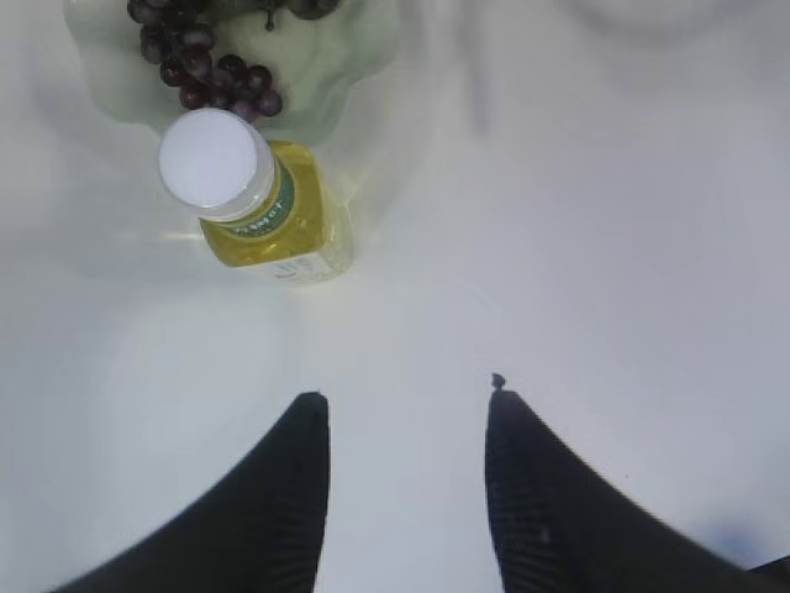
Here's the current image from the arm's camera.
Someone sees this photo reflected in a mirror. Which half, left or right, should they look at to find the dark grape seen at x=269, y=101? right
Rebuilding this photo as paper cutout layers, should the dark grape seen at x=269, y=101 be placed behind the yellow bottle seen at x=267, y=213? yes
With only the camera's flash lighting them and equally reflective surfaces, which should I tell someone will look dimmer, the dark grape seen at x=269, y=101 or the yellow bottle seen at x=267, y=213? the dark grape
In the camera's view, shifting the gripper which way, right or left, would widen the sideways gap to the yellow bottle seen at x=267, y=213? right
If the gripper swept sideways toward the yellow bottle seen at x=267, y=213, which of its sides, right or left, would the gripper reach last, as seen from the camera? left
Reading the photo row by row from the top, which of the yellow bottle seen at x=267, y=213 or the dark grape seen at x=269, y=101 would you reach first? the dark grape
